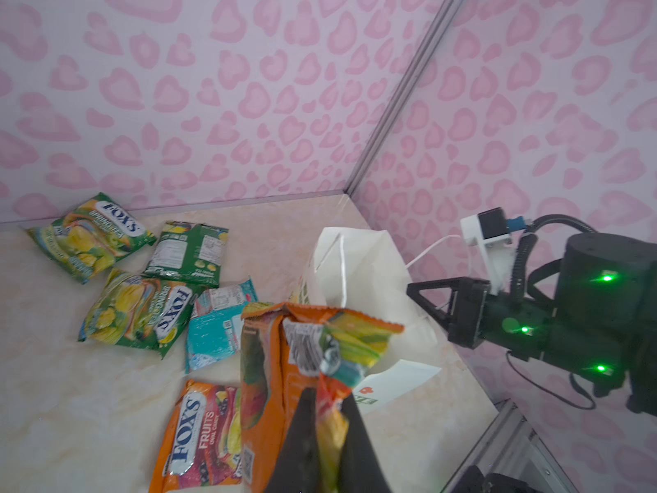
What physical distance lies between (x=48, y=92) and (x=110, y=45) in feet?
0.365

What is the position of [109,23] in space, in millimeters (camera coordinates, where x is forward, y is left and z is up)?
(382, 308, 293)

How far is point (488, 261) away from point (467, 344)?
0.092m

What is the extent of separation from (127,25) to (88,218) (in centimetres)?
31.1

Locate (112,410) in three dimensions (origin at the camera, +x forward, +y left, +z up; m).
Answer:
(0.390, 0.309, -0.220)

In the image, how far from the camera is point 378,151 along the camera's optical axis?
2.891 ft

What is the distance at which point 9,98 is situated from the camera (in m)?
0.381

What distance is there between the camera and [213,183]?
67.0cm

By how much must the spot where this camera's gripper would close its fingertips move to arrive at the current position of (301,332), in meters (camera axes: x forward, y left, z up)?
(0.006, 0.008, 0.022)

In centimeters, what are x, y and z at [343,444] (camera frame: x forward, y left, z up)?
(7.0, -0.4, -4.7)

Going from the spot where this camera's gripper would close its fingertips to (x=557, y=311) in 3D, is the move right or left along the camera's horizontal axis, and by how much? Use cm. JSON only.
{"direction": "right", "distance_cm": 22.0}

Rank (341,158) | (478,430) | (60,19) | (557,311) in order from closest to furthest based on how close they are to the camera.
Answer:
(557,311) < (60,19) < (478,430) < (341,158)

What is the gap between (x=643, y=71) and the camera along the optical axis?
0.458 m

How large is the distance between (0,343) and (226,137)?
47.9 cm

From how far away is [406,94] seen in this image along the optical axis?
75.5 centimetres

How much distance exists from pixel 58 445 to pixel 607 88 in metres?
0.984

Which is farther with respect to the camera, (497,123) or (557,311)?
(497,123)

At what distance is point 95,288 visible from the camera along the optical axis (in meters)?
0.473

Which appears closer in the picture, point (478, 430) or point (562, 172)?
point (562, 172)

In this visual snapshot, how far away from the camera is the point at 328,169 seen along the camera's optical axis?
866mm

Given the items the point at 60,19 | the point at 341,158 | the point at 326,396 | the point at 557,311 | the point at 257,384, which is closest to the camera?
the point at 326,396

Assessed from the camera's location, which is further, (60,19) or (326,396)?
(60,19)

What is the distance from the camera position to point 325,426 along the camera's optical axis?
0.072 meters

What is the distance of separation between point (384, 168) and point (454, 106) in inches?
10.07

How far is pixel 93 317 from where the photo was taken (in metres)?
0.418

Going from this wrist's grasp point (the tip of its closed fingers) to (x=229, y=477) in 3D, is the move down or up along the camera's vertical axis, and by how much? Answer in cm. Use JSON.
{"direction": "down", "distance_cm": 24.8}

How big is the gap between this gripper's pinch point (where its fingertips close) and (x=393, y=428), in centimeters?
54.1
